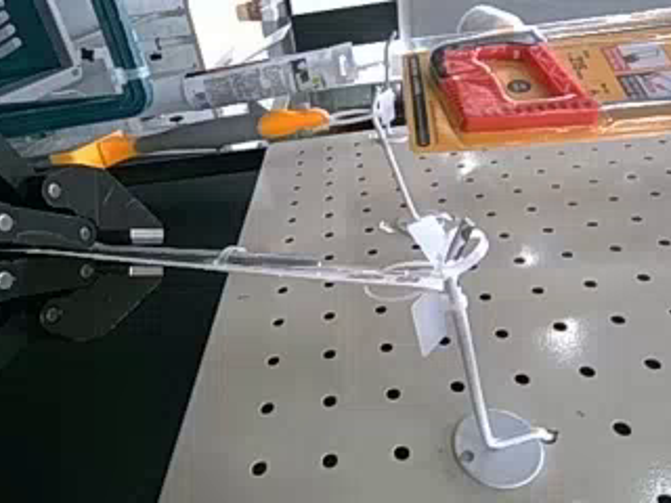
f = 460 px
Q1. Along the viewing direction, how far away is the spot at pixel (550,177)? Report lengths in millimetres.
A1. 353 mm

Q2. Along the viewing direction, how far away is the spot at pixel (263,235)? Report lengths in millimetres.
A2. 343 mm

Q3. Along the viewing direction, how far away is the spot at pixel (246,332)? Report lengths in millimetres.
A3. 256 mm

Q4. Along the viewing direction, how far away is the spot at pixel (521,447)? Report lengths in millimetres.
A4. 174 mm

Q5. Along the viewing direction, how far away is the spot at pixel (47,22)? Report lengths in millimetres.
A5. 343 mm

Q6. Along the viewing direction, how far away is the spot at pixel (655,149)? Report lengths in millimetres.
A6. 370 mm

